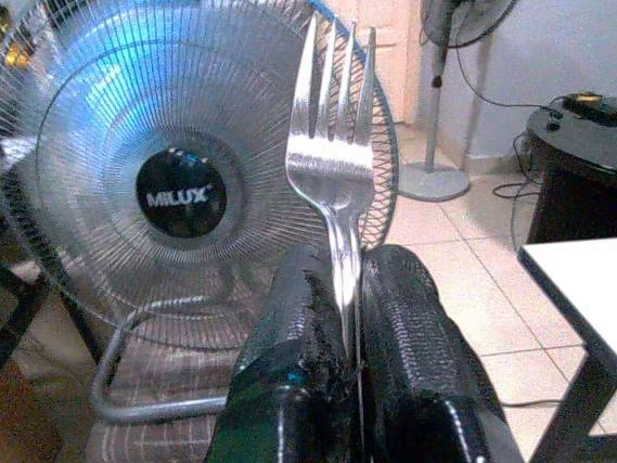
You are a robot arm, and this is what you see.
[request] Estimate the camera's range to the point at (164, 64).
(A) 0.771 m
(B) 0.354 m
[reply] (B)
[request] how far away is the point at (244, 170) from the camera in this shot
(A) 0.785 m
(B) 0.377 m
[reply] (B)
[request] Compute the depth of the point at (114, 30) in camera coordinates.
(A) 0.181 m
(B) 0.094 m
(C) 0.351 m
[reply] (C)
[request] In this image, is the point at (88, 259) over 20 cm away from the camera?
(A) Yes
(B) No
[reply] (A)
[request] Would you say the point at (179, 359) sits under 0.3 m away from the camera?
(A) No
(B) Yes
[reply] (A)
